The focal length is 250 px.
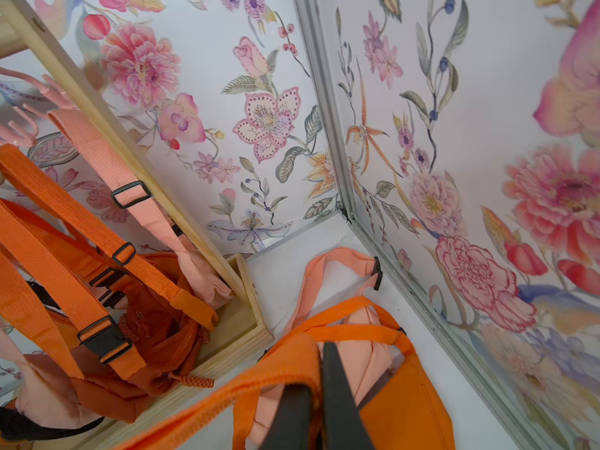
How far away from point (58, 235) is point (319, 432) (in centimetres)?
52.2

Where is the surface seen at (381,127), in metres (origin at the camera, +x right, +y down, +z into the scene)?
(0.143, -0.159, 0.426)

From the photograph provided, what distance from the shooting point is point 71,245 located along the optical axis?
439 mm

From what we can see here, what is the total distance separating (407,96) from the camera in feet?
1.091

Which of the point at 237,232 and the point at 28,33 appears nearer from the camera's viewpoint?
the point at 28,33

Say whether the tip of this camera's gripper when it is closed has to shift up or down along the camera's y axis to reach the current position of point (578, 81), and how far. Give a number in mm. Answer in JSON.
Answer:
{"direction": "up", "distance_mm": 141}

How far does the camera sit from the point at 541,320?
279 millimetres

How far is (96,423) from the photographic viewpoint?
50.9 cm

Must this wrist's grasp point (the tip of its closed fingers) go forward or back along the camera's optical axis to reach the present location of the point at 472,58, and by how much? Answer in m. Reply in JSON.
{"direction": "forward", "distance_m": 0.127}

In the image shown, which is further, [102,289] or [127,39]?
[102,289]

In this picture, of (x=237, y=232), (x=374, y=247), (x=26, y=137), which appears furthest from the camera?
(x=237, y=232)

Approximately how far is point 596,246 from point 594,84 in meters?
0.122

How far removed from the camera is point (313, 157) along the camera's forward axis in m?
0.660

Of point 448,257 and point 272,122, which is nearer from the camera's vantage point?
point 448,257

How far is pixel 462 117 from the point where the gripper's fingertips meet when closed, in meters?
0.288

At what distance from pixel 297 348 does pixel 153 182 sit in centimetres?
38.0

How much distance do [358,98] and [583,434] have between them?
542 mm

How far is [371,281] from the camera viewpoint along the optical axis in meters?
0.518

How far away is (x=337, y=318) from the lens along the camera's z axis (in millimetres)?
477

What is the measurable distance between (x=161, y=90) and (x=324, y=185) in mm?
430

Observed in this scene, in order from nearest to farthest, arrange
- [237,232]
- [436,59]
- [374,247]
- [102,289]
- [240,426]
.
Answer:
1. [436,59]
2. [240,426]
3. [102,289]
4. [374,247]
5. [237,232]

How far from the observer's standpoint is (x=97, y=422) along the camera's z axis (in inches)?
20.16

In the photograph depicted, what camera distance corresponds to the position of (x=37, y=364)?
0.391 m

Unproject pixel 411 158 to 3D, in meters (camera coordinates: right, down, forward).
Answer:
(0.177, -0.098, 0.384)

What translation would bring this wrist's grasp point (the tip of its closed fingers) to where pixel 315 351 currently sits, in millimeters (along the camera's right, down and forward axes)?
(-1, -6, -8)

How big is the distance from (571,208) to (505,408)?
14.31 inches

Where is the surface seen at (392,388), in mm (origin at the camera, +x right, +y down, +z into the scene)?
(147, 239, 396)
